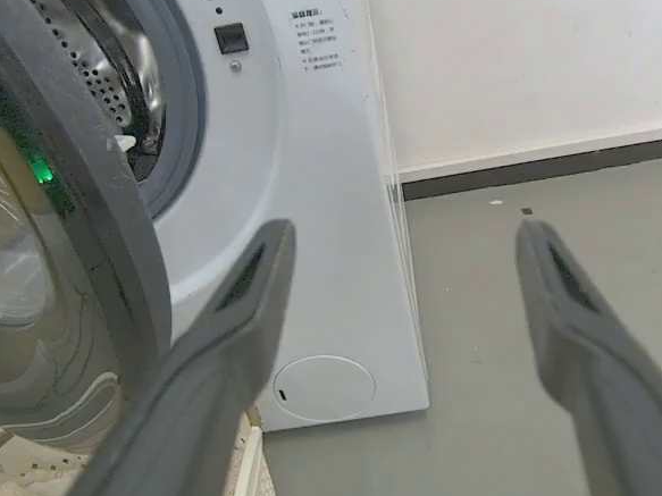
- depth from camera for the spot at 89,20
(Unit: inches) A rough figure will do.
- 18 in, roughly.
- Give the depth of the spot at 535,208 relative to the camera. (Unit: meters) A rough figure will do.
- Its depth is about 1.00 m.
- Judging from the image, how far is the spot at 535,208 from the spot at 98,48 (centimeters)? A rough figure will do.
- Around 78 cm, point to point.
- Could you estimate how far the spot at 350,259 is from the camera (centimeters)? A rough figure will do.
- 54 cm from the camera.
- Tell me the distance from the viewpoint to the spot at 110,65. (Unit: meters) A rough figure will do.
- Around 0.49 m.
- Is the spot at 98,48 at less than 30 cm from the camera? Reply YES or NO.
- NO
